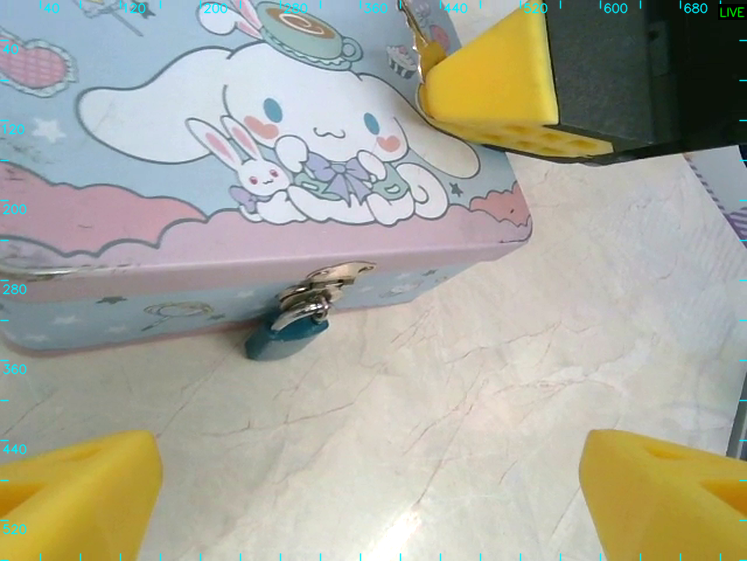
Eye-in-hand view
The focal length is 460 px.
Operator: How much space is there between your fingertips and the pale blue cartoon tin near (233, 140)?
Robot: It measures 0.084 meters.
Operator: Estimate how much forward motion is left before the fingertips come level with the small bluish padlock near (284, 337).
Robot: Estimated 0.067 meters.
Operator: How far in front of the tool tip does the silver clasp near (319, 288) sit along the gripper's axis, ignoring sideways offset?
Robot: Around 0.059 meters forward.
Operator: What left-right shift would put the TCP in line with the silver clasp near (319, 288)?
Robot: 0.015 meters left, more or less.
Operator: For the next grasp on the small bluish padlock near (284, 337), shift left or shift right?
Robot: That's left.
